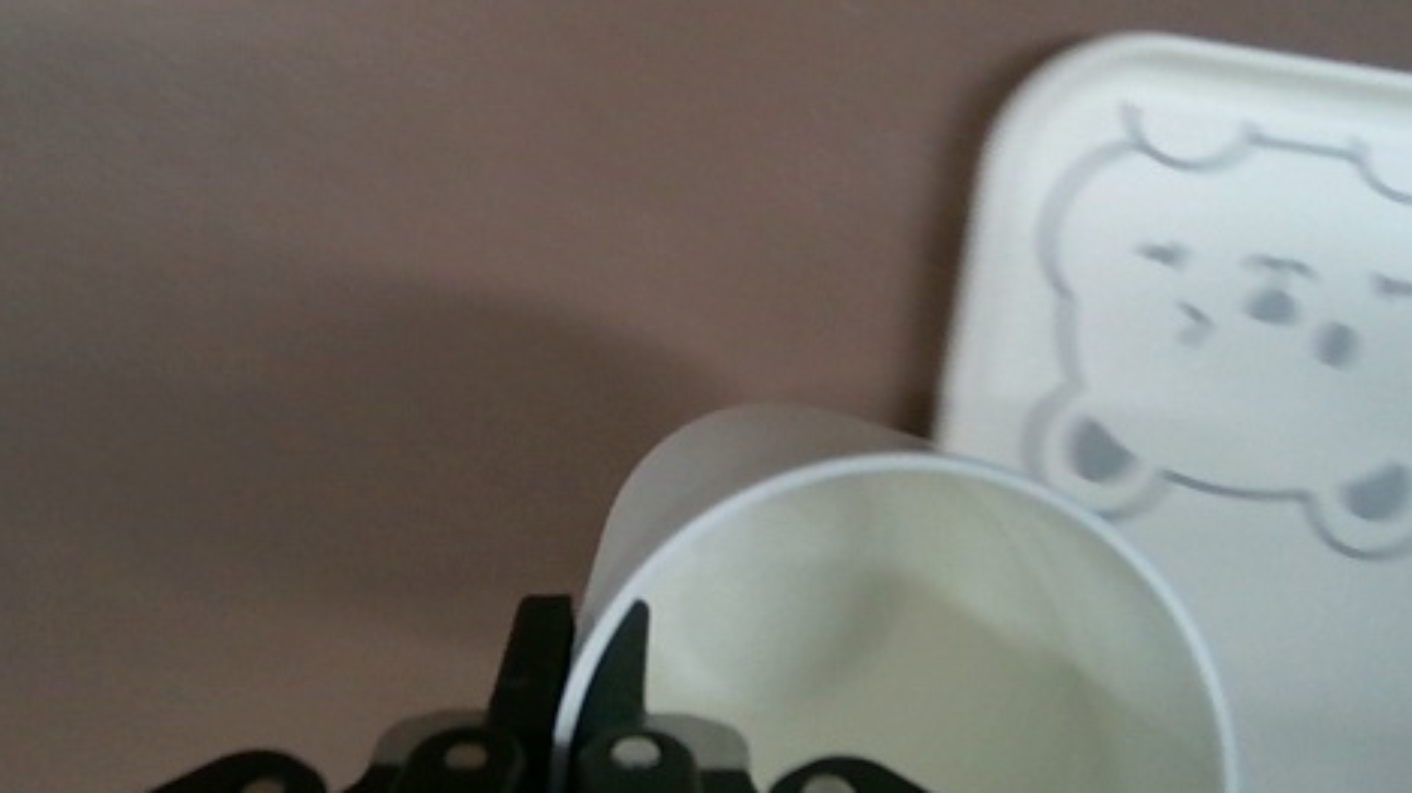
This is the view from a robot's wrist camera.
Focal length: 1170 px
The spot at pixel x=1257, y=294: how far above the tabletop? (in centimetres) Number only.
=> 0.0
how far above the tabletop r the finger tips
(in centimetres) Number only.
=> 9.4
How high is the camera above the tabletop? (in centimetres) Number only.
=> 25.3
